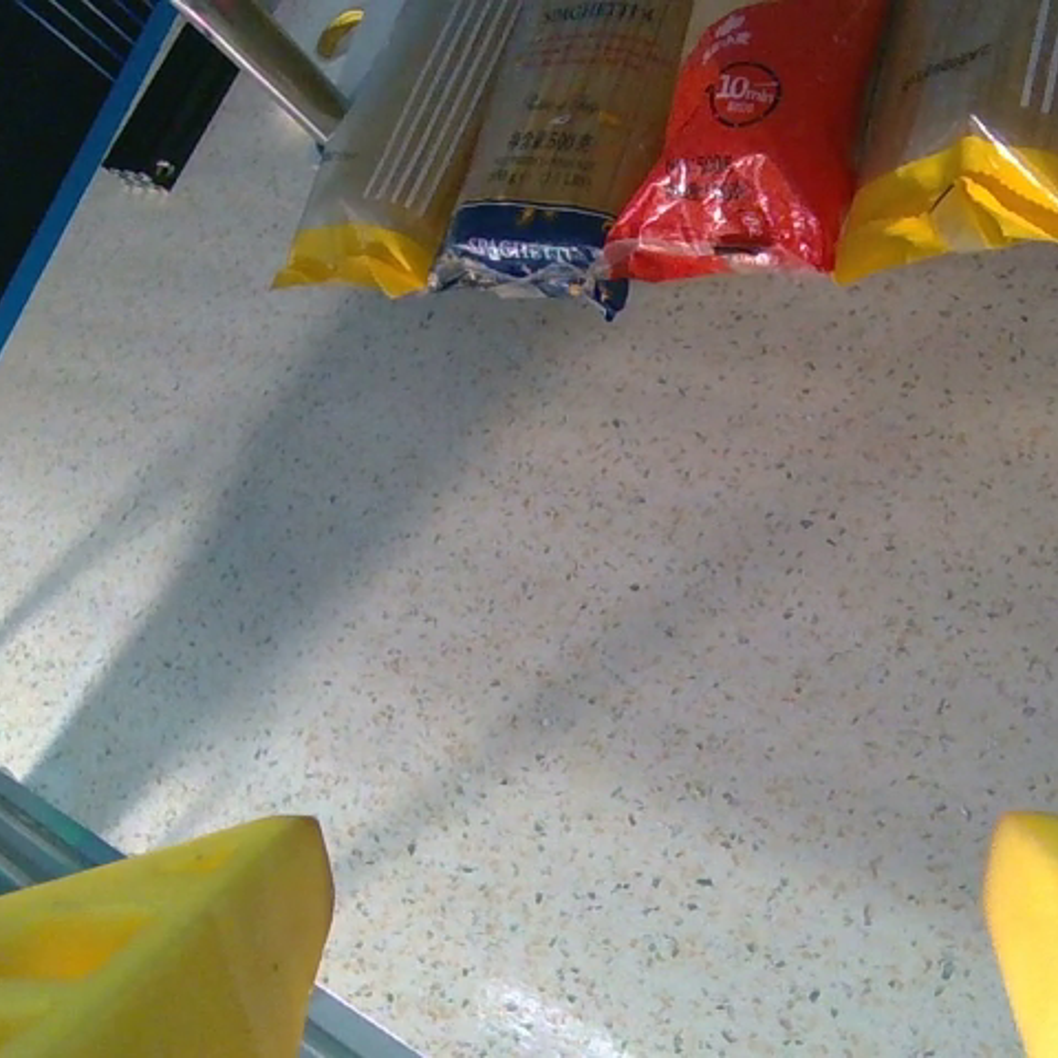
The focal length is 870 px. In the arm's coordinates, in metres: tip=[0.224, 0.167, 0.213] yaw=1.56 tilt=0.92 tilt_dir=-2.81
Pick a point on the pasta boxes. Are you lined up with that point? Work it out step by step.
Pasta boxes: at (761, 133)
Where the gripper would land, going straight down: (921, 879)
Error right in the picture: about -0.003 m
Error up in the picture: about 0.194 m
Picture right, in the arm's axes = (cos(yaw), sin(yaw)) = (cos(1.56), sin(1.56)) = (0.011, 1.000)
Picture up, in the arm's axes = (-sin(yaw), cos(yaw)) = (-1.000, 0.011)
Move = error right * picture right + error up * picture up = -0.003 * (0.011, 1.000) + 0.194 * (-1.000, 0.011) = (-0.194, -0.001) m
New position = tip + move = (0.224, 0.167) + (-0.194, -0.001) = (0.030, 0.166) m
Length of the move = sqrt((-0.194)^2 + (-0.001)^2) = 0.194 m
Lined up (within 0.02 m)? 0.194 >= 0.02, so no
